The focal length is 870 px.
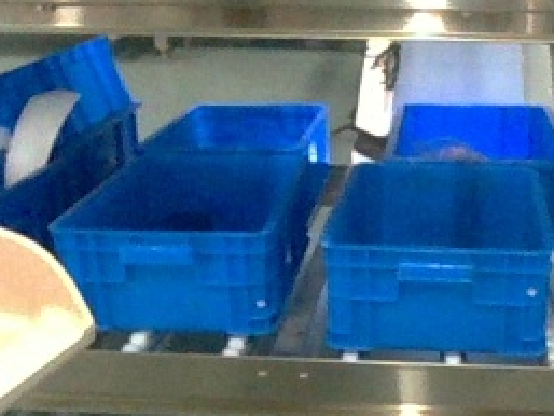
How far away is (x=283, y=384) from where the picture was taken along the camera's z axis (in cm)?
119.4

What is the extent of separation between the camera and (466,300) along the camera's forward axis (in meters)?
1.16

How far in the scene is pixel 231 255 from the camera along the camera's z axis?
1220 mm

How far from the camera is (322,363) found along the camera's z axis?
117.2 cm

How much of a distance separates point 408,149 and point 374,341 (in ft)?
2.37

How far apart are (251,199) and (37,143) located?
0.39m

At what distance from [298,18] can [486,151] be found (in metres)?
1.09

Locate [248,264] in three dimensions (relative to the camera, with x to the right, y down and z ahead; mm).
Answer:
(-36, 80, 1220)

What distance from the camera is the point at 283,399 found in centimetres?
120.2

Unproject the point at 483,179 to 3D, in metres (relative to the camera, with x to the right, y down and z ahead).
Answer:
(0.372, -0.050, 1.524)

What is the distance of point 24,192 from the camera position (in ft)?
4.99

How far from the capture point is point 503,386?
113.8cm

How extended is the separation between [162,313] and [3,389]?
0.99 meters

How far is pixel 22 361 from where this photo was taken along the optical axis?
0.998 ft

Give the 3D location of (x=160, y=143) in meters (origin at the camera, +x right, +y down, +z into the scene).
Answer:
(-0.229, -0.127, 1.812)

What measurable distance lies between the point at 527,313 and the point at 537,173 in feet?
1.38

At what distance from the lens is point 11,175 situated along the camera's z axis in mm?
1635
